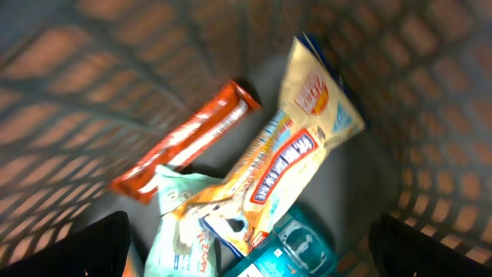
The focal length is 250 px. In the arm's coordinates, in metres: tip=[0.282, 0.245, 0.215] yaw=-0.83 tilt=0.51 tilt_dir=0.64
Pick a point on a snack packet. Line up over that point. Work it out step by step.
Snack packet: at (183, 145)
Where the gripper would land: (239, 187)
Error right in the image ≈ -0.057 m
Error up in the image ≈ 0.035 m
Image right, in the arm's axes = (cos(yaw), sin(yaw)) = (cos(-0.83), sin(-0.83)) = (0.675, -0.738)
Image up, in the arm's axes = (-sin(yaw), cos(yaw)) = (0.738, 0.675)
Move = error right · image right + error up · image up = -0.057 · (0.675, -0.738) + 0.035 · (0.738, 0.675) = (-0.013, 0.066) m
Target = tip + move = (0.282, 0.245) + (-0.013, 0.066) = (0.269, 0.311) m
Distance to move = √((-0.013)² + 0.066²) = 0.067 m
Lined up already (within 0.02 m)? 0.067 ≥ 0.02, so no
